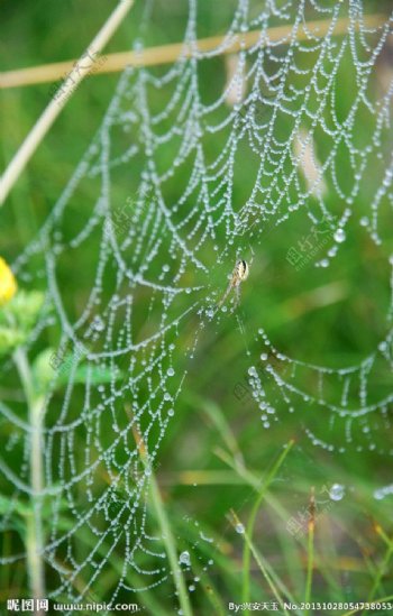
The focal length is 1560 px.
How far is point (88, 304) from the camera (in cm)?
49.1
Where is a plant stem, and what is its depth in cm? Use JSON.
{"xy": [34, 480], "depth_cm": 39.4}
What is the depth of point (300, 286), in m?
0.521
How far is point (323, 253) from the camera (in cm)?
52.9
